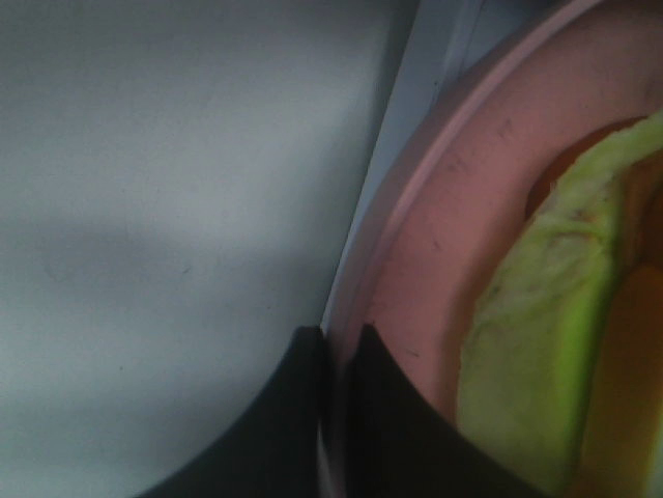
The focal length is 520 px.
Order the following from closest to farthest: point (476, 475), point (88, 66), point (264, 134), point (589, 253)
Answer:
point (476, 475)
point (589, 253)
point (88, 66)
point (264, 134)

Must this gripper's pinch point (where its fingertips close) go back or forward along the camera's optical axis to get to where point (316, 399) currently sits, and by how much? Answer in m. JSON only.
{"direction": "back", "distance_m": 0.028}

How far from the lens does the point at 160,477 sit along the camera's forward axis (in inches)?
8.35

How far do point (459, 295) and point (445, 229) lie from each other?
0.019 metres

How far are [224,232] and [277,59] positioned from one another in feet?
0.227

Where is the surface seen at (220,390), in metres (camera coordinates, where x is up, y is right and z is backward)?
(-0.067, -0.047, -0.217)

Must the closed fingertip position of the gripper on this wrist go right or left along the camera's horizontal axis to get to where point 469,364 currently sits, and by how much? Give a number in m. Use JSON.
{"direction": "right", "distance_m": 0.036}

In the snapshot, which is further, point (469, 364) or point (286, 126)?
point (286, 126)

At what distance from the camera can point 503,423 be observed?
13.3 cm

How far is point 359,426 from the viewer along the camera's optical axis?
0.282 ft

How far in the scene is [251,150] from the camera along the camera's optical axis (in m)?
0.201

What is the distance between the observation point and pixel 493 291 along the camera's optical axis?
5.35 inches

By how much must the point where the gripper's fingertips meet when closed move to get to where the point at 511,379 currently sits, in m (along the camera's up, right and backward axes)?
(-0.007, 0.046, -0.013)

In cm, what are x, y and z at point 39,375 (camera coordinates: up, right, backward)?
(-5.2, -10.3, -18.5)

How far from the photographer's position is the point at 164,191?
0.191 metres

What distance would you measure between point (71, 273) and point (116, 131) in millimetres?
52

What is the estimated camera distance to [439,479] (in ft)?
0.205

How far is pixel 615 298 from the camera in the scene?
0.128 meters

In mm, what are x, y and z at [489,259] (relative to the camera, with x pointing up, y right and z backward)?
(-8, 41, -136)

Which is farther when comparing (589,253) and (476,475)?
(589,253)

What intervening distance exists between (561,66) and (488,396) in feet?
0.274

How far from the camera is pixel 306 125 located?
209 mm

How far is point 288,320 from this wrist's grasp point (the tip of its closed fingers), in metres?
0.105

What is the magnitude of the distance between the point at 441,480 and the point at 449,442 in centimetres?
1.1

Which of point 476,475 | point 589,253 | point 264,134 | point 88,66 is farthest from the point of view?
point 264,134

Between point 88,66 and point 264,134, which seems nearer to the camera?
point 88,66
